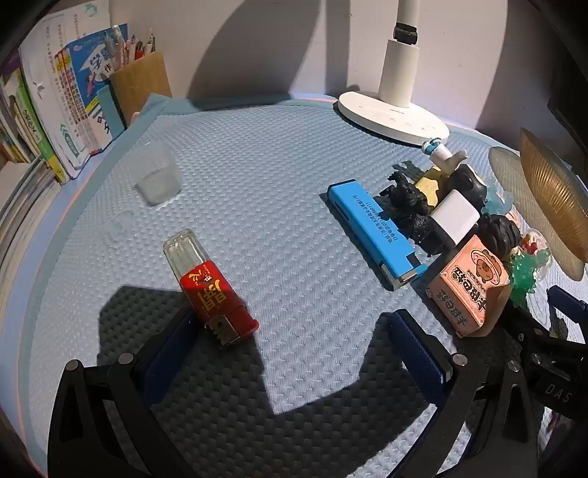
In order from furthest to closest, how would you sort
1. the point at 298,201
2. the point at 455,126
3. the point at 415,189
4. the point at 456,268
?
the point at 455,126 → the point at 298,201 → the point at 415,189 → the point at 456,268

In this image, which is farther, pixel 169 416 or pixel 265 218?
pixel 265 218

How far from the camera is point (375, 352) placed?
97 millimetres

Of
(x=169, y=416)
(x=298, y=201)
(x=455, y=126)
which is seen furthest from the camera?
(x=455, y=126)

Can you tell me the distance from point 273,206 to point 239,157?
0.226 feet

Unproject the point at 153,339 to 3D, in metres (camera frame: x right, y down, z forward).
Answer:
(-0.057, 0.038, 0.074)

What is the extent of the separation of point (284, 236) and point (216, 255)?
42 millimetres

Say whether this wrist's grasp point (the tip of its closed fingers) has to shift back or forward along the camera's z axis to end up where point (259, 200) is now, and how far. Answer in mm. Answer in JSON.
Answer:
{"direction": "forward", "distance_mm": 22}

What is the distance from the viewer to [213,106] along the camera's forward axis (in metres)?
0.258

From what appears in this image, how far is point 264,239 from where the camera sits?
135mm

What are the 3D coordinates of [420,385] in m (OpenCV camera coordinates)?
(0.052, 0.057, 0.068)

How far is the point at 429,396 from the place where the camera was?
2.36 inches

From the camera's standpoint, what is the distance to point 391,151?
0.195 metres

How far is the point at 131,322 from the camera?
0.338 feet

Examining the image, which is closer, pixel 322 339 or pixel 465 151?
pixel 322 339

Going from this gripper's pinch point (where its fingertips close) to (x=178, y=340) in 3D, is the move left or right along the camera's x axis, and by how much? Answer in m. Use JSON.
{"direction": "left", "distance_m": 0.049}

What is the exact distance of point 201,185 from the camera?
16.4 cm

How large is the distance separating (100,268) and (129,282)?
0.123 feet

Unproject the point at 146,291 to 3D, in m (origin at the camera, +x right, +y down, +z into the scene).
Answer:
(-0.088, 0.027, 0.115)

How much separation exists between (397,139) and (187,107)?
11.05 inches

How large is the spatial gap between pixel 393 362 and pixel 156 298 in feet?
0.436

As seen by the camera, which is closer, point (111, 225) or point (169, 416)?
point (169, 416)

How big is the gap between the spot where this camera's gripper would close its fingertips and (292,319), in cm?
2.3

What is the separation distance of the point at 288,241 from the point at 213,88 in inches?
13.51

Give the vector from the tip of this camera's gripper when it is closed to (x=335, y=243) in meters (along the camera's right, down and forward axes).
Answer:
(0.026, -0.037, 0.003)

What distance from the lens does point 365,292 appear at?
115mm

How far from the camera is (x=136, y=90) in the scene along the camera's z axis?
0.215 m
